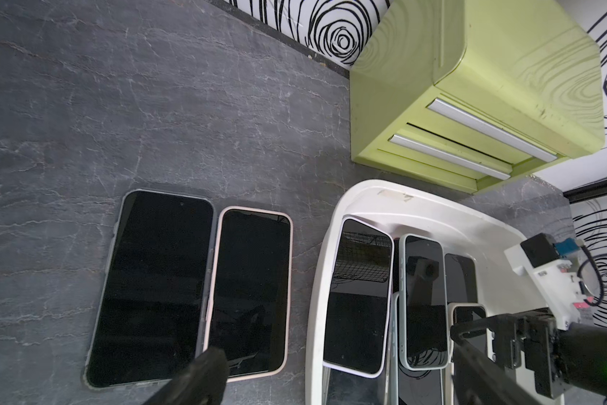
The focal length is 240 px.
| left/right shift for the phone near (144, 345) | Left by 15.9 centimetres |
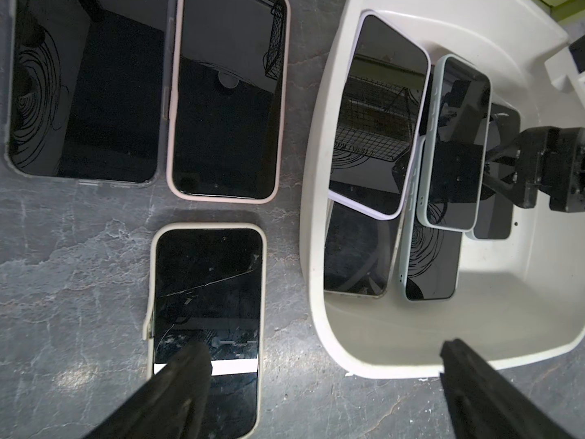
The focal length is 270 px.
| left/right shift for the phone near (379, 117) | Right by 4.5 centimetres |
